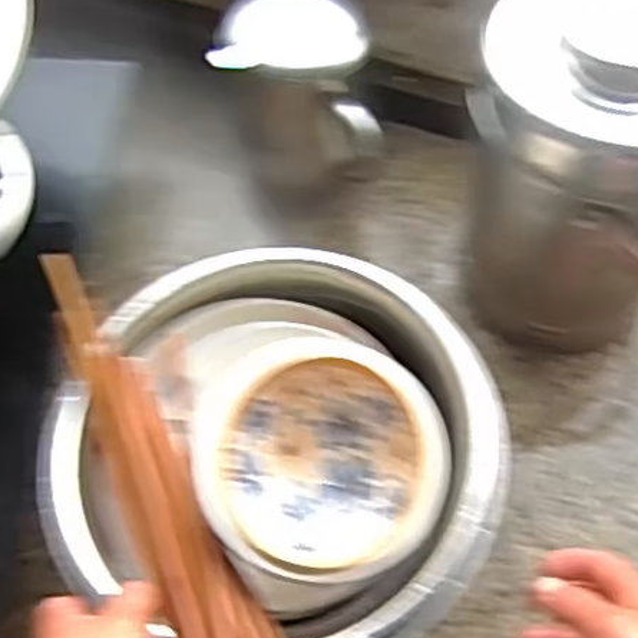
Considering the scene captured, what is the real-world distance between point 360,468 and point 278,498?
52 mm

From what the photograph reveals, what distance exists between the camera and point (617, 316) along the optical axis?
0.65 m

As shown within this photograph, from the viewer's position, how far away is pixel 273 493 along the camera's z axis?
0.52 metres

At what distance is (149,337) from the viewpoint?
1.936 feet

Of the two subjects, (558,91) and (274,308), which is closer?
(558,91)

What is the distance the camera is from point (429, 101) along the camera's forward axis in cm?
76.1

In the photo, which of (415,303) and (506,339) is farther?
(506,339)

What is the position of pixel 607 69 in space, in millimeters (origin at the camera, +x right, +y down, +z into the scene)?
(162, -140, 486)

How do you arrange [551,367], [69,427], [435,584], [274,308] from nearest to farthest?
[435,584] < [69,427] < [274,308] < [551,367]

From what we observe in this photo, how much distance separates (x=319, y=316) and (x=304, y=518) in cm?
14.7

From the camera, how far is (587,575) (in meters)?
0.49

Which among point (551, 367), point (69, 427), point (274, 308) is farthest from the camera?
point (551, 367)

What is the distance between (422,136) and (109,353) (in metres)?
0.34

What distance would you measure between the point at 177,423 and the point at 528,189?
0.851ft

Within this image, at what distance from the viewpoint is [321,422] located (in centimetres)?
53.7

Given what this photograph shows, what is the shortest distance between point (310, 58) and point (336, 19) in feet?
0.14

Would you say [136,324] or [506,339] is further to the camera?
[506,339]

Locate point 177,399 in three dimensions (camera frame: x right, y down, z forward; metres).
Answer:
(-0.088, 0.050, 0.569)

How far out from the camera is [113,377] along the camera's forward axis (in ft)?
1.80

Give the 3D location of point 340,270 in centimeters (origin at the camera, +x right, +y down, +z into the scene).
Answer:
(1.5, -3.3, 59.6)

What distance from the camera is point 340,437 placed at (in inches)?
21.12

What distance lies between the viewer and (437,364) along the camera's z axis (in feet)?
1.83

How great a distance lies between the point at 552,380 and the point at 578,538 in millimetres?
119
